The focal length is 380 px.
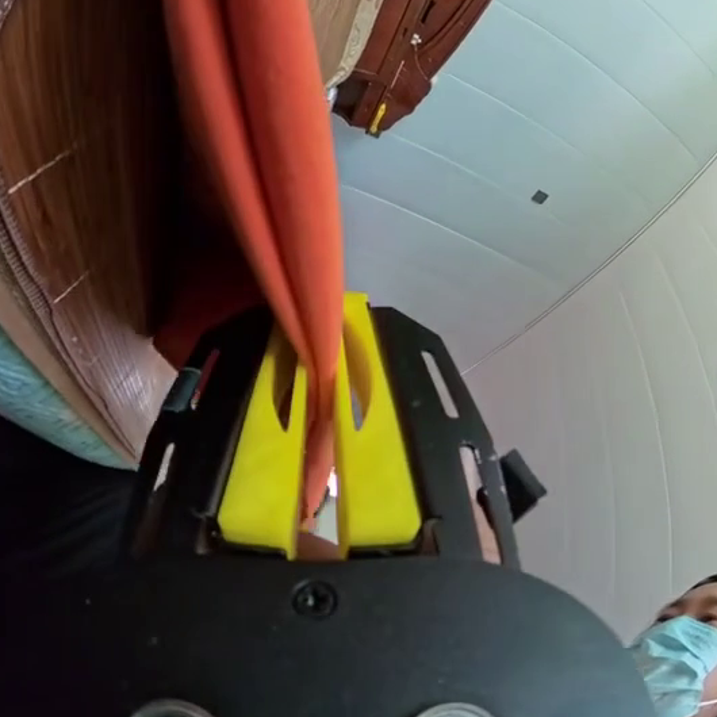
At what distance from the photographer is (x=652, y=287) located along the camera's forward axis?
2.70 metres

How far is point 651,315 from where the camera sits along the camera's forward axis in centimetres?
267.9

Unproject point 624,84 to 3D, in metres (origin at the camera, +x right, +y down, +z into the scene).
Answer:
(1.990, -1.824, 1.908)

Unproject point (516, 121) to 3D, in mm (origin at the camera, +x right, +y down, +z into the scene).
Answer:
(1233, -1704, 2380)

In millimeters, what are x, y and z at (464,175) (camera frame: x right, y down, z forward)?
(911, -1473, 2867)

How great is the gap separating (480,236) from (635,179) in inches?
58.96

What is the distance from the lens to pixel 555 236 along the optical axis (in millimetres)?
3180

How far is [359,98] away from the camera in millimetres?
2272

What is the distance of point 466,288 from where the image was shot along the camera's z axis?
3972 millimetres

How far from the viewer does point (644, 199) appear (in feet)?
8.64

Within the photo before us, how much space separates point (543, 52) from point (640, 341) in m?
2.35

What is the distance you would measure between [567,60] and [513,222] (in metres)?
1.49

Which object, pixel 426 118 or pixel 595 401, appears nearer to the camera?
pixel 426 118

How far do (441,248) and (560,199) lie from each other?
3.964ft

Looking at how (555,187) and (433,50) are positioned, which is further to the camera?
(555,187)

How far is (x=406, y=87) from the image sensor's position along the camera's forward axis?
2.29m

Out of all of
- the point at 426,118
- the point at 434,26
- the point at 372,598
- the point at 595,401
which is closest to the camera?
the point at 372,598

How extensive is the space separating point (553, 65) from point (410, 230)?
1918 millimetres

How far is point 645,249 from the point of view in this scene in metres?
2.80

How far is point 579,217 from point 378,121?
6.429 feet

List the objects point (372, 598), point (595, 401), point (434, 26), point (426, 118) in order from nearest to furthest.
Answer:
point (372, 598) → point (434, 26) → point (426, 118) → point (595, 401)

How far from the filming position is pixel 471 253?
355.6 cm
